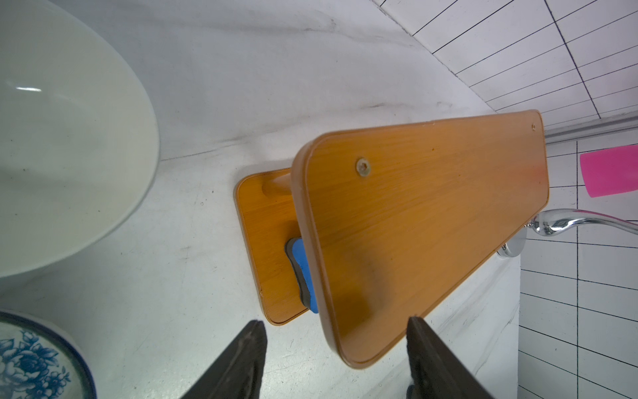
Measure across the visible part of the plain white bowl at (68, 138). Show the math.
True span ≈ 10.2 cm
Edge pixels: (79, 21), (79, 250)
Span in the image = 250 − 21 = 229 px
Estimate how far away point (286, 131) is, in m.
0.231
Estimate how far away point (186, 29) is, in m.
0.185
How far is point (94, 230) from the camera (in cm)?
11.5
